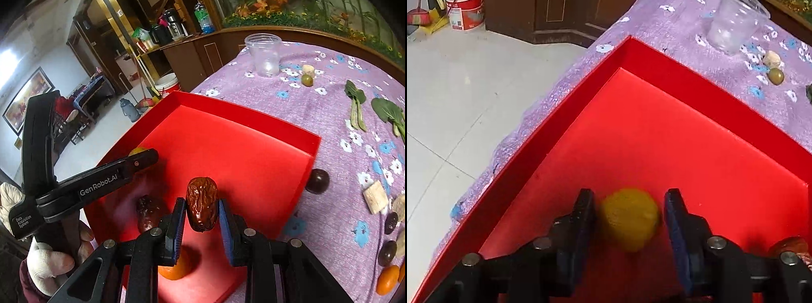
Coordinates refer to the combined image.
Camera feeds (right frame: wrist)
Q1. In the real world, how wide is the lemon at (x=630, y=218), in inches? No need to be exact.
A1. 1 in

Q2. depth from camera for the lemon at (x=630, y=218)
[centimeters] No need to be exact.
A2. 10 cm

